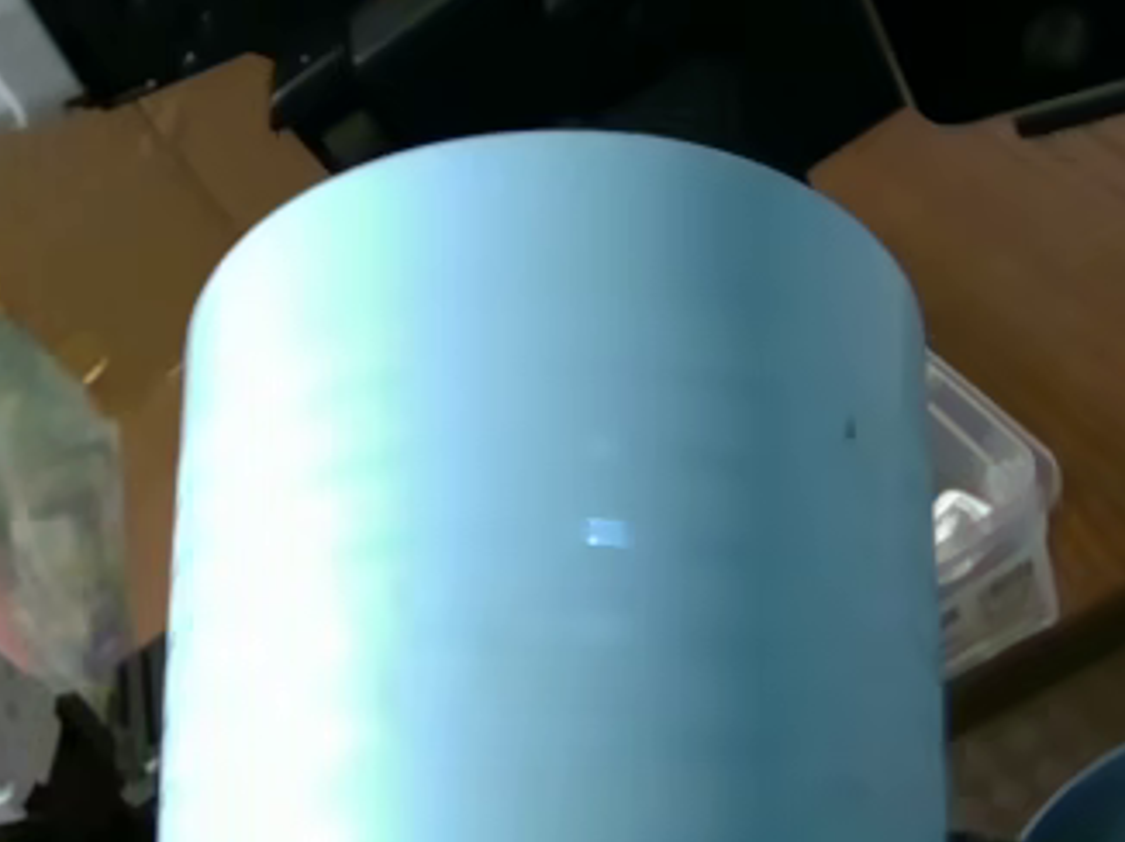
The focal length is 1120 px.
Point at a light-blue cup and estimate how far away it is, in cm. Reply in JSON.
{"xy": [557, 771], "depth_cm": 7.0}
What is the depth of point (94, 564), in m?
1.162
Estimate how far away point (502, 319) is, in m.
0.080
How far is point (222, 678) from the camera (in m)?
0.085
